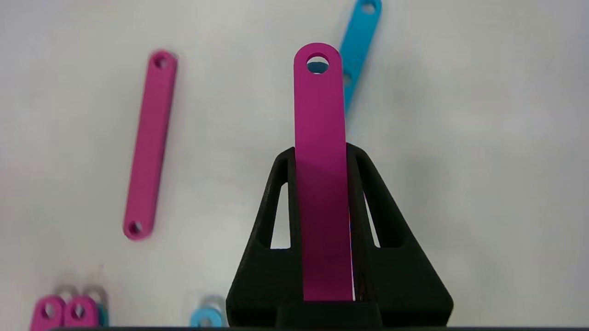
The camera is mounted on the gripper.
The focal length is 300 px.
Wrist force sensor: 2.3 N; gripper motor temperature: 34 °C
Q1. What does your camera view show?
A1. Your black gripper is in front of a pale surface with a pink strip between its fingers, and other pink and blue pieces lie around it.

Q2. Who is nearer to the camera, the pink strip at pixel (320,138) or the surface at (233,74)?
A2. The pink strip at pixel (320,138).

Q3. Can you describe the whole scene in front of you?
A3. You are looking at a pale, plain surface with your black gripper at the bottom centre and a flat pink strip in line with its fingers. Another pink strip lies to the left, and a blue one is partly hidden at the top. The ends of more pink and blue pieces show along the bottom edge, towards the left.

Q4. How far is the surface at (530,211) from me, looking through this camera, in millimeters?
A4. Around 180 mm.

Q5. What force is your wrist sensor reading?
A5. Your wrist force sensor reads 2.3 N.

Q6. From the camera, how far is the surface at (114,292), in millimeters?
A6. Around 197 mm.

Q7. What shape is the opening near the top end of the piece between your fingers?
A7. Round

